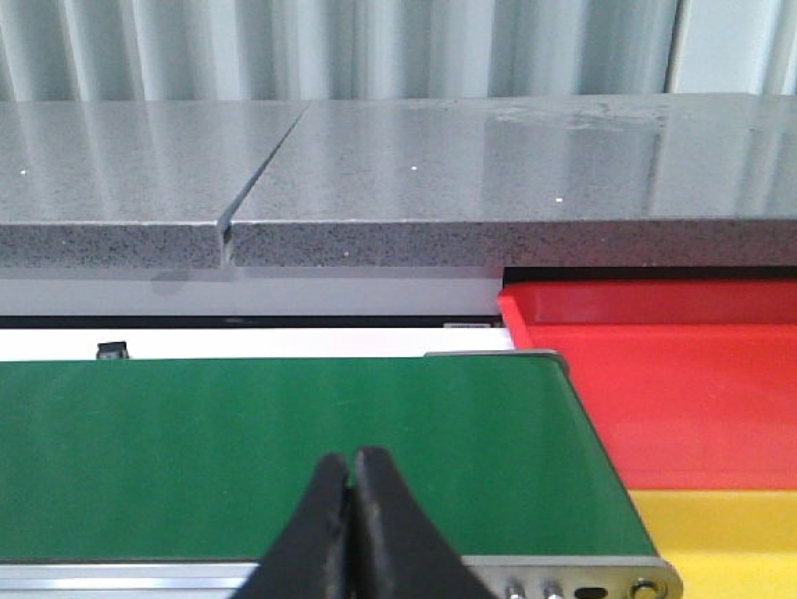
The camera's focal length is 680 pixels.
(1) How far does the TCP still need to travel forward to reach the level of the yellow tray near (731, 541)?
Options: 8.1 cm | 17.9 cm
Solution: 17.9 cm
(2) Per the end effector's camera, does it need to go up or down to point at the yellow tray near (731, 541)?
Options: up | down
Solution: down
(3) Does the red tray near (683, 364) lie closer than 30 cm to the tips of the claw?
Options: No | Yes
Solution: No
(4) Is the yellow tray near (731, 541) on the gripper's right or left side?
Options: right | left
Solution: right
